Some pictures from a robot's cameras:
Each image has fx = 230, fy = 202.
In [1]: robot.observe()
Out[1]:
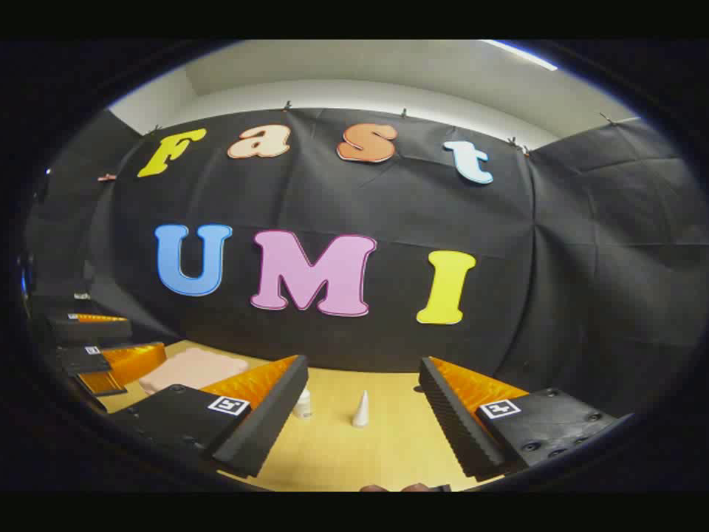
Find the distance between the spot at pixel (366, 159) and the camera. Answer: 25.9 in
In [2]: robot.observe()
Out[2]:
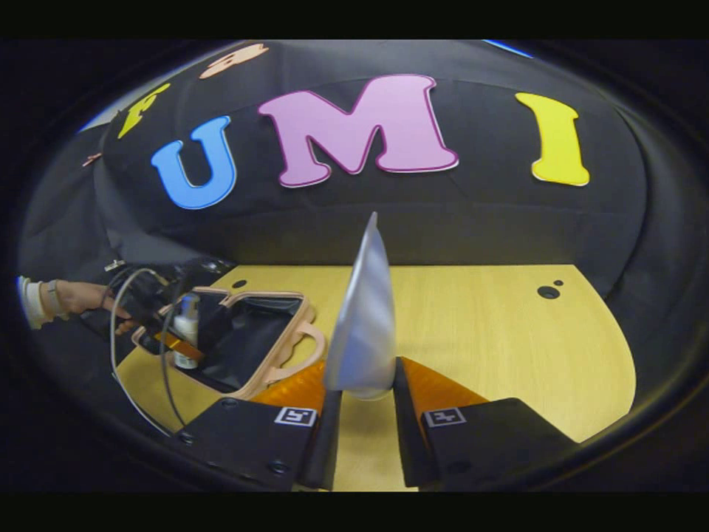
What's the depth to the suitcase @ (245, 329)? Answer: 17.4 in
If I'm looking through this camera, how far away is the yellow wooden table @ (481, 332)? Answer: 13.0 in
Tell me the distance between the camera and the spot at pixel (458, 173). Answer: 14.7 in
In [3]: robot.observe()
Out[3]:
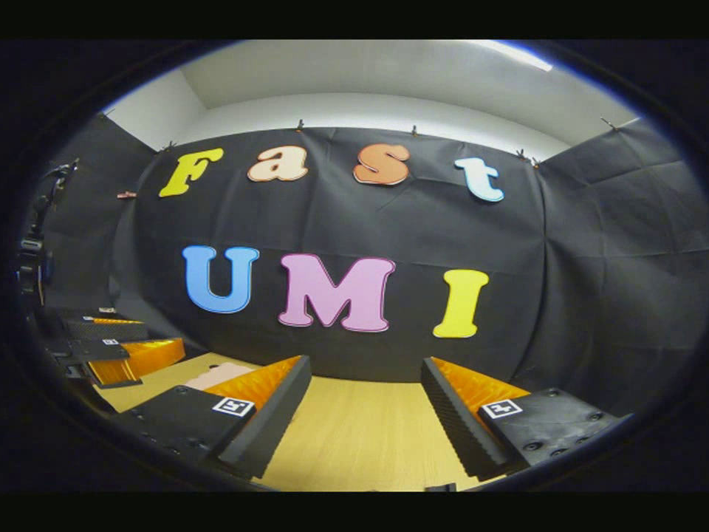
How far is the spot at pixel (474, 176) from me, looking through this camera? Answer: 26.1 in
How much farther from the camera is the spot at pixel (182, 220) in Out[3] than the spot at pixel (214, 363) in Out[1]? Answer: 3.7 in
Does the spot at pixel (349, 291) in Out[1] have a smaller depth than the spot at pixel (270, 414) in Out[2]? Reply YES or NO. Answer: NO
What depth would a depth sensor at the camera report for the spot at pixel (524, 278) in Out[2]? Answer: 16.9 in
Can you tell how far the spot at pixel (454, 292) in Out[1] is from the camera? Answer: 26.6 in
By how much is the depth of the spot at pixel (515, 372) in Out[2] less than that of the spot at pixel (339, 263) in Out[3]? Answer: 17.2 in
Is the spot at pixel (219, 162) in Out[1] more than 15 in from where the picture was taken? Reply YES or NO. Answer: YES
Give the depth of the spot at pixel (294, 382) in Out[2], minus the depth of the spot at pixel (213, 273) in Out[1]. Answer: -21.6 in
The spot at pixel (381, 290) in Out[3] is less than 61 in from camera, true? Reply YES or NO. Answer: YES
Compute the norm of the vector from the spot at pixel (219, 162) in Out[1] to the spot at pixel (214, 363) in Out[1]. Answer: 33.7 in
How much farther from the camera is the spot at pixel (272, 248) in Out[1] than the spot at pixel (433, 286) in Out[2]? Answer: 6.8 in
